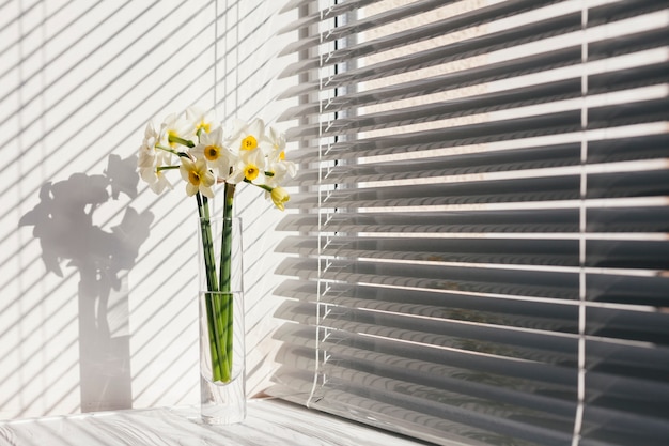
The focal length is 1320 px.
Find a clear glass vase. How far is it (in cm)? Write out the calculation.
Location: (221, 323)
Endpoints: (219, 218), (223, 424)
Apparent size = sqrt((223 - 219)^2 + (424 - 218)^2) = 206 px
Actual size ≈ 20.0 cm
Distance from the camera = focal length * actual size / apparent size = 1320 * 20.0 / 206 = 128.2 cm
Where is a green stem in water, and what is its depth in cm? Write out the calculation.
Location: (228, 268)
Endpoints: (228, 183), (228, 369)
Apparent size = 369 - 183 = 186 px
Actual size ≈ 18.1 cm
Distance from the camera = focal length * actual size / apparent size = 1320 * 18.1 / 186 = 128.5 cm
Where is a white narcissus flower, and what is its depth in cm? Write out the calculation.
Location: (215, 152)
Endpoints: (203, 133), (229, 174)
Apparent size = sqrt((229 - 203)^2 + (174 - 133)^2) = 49 px
Actual size ≈ 4.7 cm
Distance from the camera = focal length * actual size / apparent size = 1320 * 4.7 / 49 = 126.6 cm
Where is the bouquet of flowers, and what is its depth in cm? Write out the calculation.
Location: (202, 180)
Endpoints: (208, 113), (228, 379)
Apparent size = sqrt((228 - 208)^2 + (379 - 113)^2) = 267 px
Actual size ≈ 25.8 cm
Distance from the camera = focal length * actual size / apparent size = 1320 * 25.8 / 267 = 127.6 cm
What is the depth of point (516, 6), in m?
1.137
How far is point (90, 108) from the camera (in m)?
1.337
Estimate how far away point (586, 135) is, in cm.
108.4
